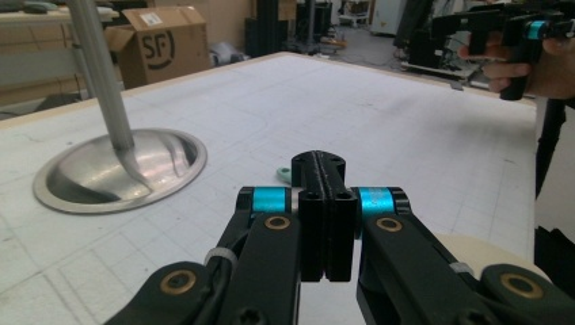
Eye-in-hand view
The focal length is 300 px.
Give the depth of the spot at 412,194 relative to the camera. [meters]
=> about 0.266 m
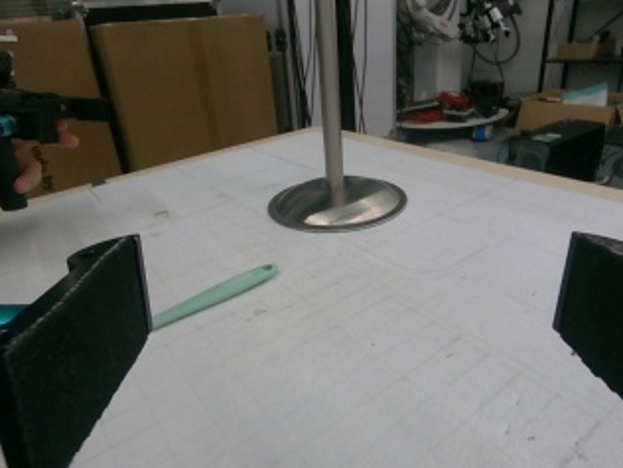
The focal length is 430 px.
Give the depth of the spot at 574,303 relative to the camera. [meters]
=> about 0.079 m
